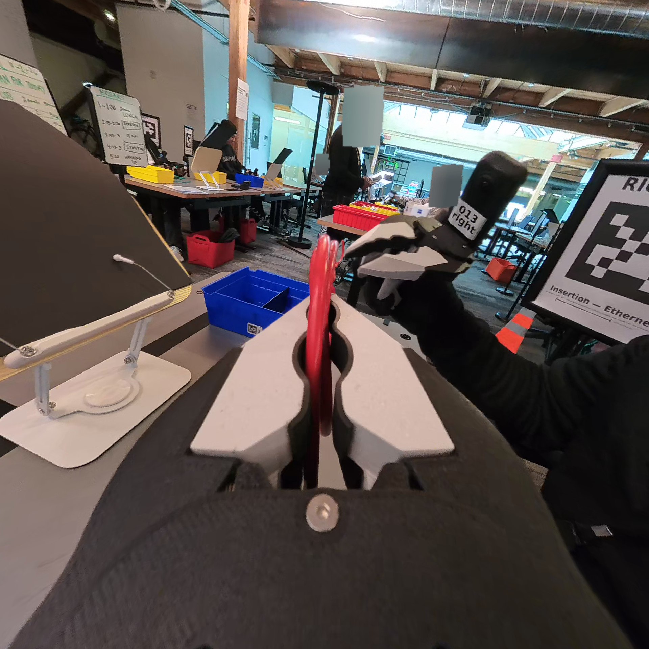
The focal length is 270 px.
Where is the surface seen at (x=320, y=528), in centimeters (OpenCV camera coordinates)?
(-0.1, 3.8, 5.0)

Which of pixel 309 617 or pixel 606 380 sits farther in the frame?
pixel 606 380

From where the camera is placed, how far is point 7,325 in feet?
0.97

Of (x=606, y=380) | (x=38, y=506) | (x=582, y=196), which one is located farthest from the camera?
(x=582, y=196)

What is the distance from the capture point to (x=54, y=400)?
43.7 centimetres

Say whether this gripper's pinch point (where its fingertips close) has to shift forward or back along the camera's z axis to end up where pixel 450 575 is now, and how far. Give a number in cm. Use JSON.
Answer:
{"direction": "back", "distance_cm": 11.0}

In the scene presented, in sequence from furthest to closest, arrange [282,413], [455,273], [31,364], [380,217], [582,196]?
[380,217], [582,196], [31,364], [455,273], [282,413]

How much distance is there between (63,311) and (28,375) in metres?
0.26

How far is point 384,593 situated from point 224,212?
12.182ft

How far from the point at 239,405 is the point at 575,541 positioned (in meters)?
0.43

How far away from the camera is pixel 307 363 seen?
97 mm

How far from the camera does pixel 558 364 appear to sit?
41.3 centimetres

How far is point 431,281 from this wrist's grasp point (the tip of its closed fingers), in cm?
19.5

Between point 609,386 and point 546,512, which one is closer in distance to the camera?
point 546,512

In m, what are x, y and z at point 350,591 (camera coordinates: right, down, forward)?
(0.004, 0.040, 0.041)

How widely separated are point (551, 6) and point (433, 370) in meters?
4.28

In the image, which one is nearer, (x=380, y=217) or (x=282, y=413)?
(x=282, y=413)

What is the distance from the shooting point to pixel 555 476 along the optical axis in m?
0.36

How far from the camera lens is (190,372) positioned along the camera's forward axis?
1.809 ft

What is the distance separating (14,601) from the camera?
10.16 inches

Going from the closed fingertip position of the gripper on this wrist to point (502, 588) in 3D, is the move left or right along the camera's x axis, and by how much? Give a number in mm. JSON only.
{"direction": "right", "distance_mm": 27}

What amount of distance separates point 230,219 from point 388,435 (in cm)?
369.8

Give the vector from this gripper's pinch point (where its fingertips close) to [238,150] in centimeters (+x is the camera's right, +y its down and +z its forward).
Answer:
(-131.7, -265.2, 401.6)

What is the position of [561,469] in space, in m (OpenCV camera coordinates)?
(0.316, 0.193, 0.362)

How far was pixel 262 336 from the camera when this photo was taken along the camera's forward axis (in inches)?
3.95

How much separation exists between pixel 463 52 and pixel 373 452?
4.76 metres

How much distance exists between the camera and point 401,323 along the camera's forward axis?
14.63 inches
